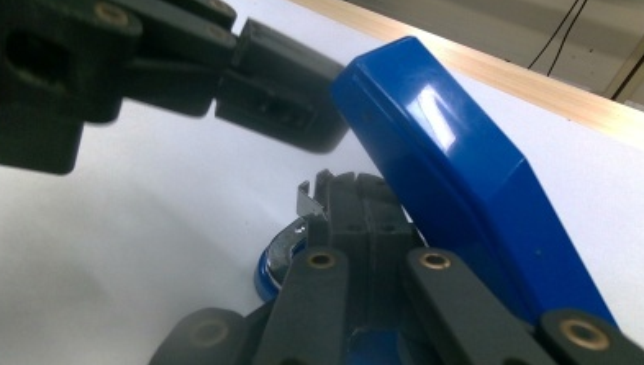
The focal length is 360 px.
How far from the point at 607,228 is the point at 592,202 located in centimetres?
1.6

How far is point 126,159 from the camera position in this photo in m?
0.184

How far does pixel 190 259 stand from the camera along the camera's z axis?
0.145 m

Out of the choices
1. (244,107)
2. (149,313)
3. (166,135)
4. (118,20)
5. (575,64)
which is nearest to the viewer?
(118,20)

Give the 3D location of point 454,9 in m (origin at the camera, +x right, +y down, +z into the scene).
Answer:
(0.456, -0.597, 1.209)

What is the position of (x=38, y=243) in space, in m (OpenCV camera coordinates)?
(-0.117, 0.025, 0.148)

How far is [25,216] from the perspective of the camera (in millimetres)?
156

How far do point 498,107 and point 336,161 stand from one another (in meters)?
0.124

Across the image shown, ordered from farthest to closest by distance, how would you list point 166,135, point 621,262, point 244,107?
point 166,135, point 621,262, point 244,107

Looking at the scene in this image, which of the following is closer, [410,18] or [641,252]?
[641,252]

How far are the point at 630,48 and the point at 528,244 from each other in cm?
133.3

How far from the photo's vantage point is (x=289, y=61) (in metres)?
0.087

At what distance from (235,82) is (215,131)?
0.409 feet

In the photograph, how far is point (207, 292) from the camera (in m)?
0.136

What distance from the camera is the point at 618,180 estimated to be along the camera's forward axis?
19.0cm

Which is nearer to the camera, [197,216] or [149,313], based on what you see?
[149,313]

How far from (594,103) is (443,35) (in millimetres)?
1128

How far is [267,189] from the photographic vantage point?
0.570 feet

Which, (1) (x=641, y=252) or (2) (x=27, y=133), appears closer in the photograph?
(2) (x=27, y=133)

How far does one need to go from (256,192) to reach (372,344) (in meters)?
0.097

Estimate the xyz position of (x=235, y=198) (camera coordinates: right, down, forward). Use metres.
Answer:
(-0.041, 0.008, 0.169)

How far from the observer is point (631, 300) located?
0.462 ft

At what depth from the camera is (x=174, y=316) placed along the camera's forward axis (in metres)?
0.129
